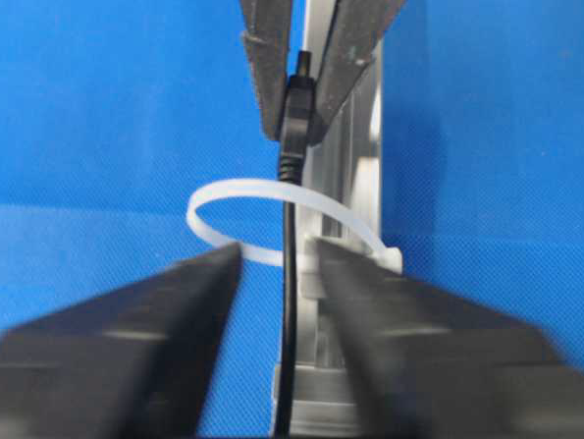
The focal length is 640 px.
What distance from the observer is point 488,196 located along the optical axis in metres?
0.242

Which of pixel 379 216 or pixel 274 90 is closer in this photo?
pixel 274 90

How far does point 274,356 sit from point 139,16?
16.4 centimetres

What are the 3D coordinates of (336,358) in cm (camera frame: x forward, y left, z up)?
(19.0, -1.3, -4.2)

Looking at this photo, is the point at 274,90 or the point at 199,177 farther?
the point at 199,177

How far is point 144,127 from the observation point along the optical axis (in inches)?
10.14

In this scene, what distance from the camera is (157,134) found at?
10.08 inches

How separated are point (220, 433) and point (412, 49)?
174 millimetres

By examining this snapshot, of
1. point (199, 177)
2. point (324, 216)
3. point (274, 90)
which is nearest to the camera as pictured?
point (274, 90)

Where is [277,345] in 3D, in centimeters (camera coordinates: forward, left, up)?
(21.7, 0.5, -4.3)

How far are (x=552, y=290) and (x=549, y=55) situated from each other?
106 millimetres

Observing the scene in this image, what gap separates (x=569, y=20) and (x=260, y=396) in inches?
8.16

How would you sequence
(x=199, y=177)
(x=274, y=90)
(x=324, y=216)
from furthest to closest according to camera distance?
(x=199, y=177) > (x=324, y=216) > (x=274, y=90)

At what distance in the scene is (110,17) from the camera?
0.930 ft

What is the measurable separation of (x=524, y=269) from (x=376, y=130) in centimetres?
7.3

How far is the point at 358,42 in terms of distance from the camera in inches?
5.95

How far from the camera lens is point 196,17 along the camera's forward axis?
11.11 inches

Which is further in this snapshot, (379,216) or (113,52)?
(113,52)

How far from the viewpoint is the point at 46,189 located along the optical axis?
9.65 inches

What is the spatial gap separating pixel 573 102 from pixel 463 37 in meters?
0.053

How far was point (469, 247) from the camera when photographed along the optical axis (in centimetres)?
23.2

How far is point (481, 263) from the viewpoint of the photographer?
9.03 inches

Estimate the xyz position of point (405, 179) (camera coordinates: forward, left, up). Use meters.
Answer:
(0.245, -0.044, 0.015)
